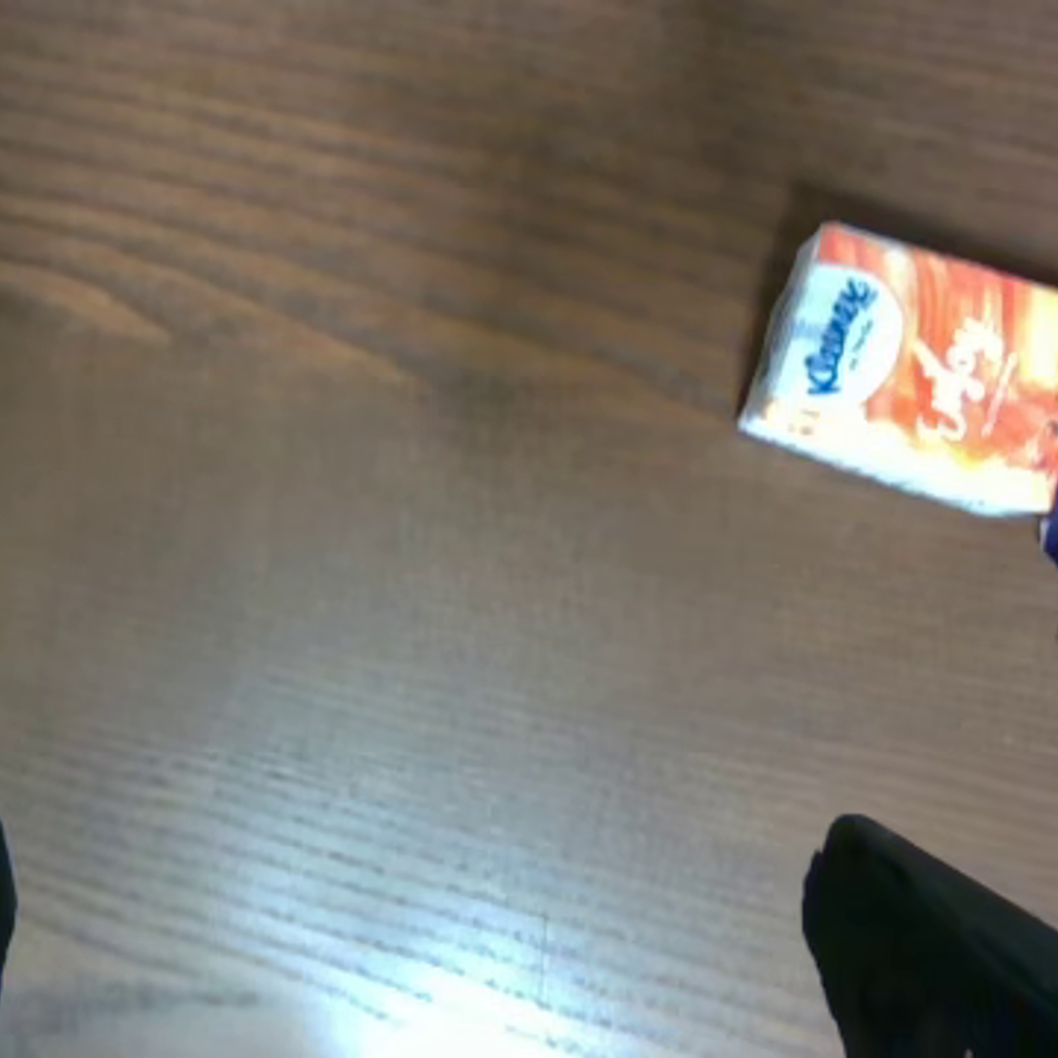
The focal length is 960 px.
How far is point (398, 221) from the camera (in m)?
0.274
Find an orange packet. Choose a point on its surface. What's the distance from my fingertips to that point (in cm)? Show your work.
Where the fingertips would meet: pixel (393, 869), depth ≈ 9.5 cm
Orange packet: pixel (936, 357), depth ≈ 22.9 cm
Forward = object depth − fingertip depth = 22.9 − 9.5 = 13.4 cm
Right of the fingertips ≈ 13.0 cm
Down from the fingertips ≈ -7.6 cm
Distance = √(forward² + right² + down²) = √(13.4² + 13.0² + (-7.6)²) = 20.2 cm
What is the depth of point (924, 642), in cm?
25.8
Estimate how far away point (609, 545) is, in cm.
26.7
